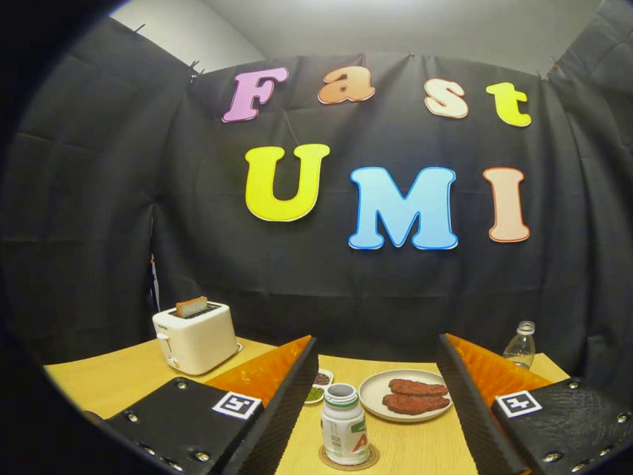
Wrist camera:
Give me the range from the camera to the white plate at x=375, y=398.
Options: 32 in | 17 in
17 in
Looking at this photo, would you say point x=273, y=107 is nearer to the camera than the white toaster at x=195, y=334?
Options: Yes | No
No
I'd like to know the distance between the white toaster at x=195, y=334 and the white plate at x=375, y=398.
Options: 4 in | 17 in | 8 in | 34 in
17 in
